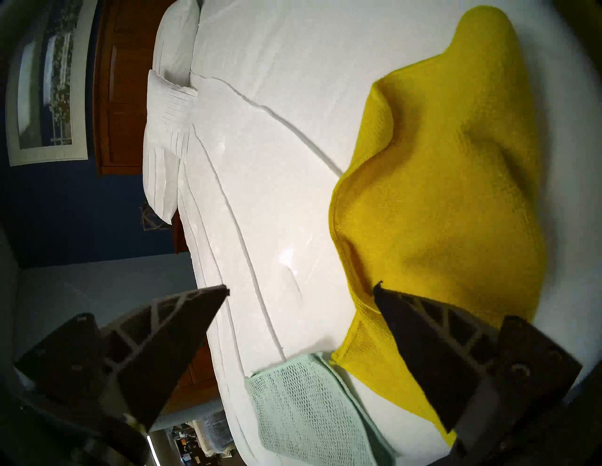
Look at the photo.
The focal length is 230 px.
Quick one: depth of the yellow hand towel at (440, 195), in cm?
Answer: 12.2
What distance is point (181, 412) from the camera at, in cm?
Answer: 149.0
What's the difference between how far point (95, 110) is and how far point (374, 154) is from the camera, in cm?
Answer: 119.3
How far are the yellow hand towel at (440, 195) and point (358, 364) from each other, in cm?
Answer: 13.4
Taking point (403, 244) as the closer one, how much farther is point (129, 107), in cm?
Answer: 132.8
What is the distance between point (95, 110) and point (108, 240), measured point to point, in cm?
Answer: 133.4
